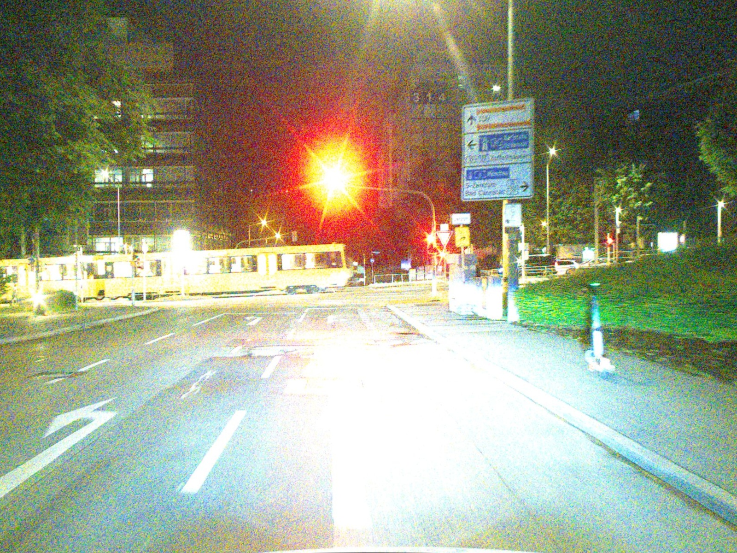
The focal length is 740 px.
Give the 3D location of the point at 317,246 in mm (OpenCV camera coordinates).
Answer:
(-3808, -2082, 54953)

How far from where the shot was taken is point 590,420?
292 inches

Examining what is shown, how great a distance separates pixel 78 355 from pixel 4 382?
3441 mm

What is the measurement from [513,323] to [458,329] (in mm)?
1930

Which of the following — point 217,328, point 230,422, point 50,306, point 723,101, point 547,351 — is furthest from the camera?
point 723,101

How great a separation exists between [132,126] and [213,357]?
9.56m

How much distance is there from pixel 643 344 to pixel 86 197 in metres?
16.5

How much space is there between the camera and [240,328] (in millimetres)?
21045

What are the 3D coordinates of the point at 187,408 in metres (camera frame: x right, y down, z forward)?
(-2.05, 1.42, 8.43)

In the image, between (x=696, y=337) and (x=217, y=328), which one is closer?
(x=696, y=337)

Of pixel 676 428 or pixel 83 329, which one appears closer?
pixel 676 428

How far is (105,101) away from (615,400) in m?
16.7

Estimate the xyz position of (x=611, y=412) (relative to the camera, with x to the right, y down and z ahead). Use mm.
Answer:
(2543, 1356, 7785)

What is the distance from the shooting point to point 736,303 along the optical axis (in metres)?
11.2

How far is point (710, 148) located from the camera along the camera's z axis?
41.7 metres

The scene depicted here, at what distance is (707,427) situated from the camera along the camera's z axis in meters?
6.87

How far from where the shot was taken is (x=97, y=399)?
30.7ft

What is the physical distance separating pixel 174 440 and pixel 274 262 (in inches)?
1915

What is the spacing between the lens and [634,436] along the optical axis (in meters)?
6.67

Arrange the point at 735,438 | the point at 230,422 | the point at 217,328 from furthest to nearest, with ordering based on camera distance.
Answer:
the point at 217,328, the point at 230,422, the point at 735,438

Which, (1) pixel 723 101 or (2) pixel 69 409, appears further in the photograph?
(1) pixel 723 101

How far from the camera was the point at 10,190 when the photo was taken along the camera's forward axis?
17.6 metres

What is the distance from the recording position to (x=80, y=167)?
18.0m
